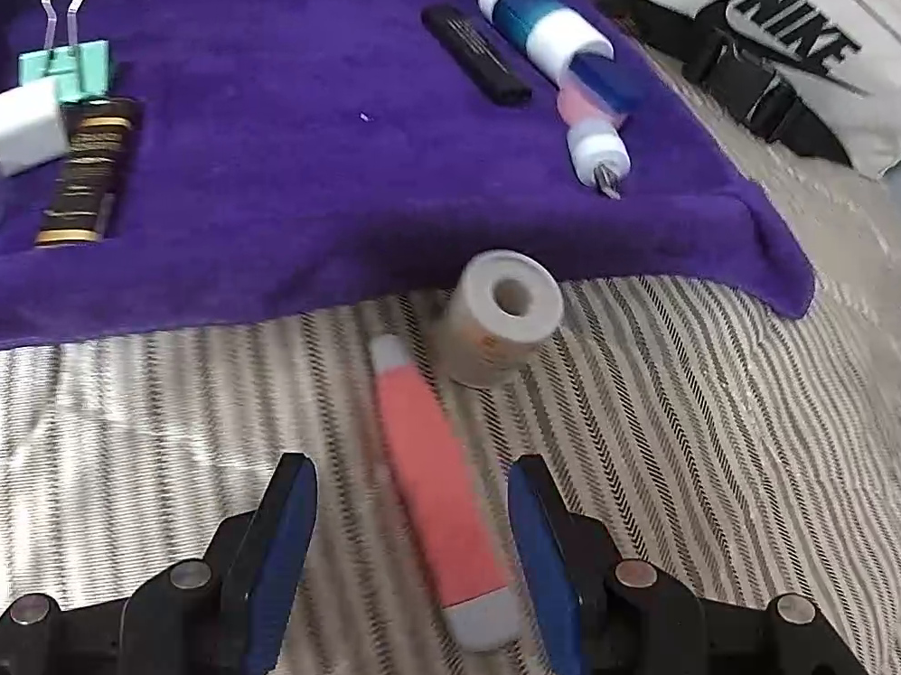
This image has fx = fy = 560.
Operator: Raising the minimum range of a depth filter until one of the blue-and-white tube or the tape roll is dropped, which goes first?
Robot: the tape roll
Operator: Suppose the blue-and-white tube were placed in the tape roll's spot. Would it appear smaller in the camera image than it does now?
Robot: no
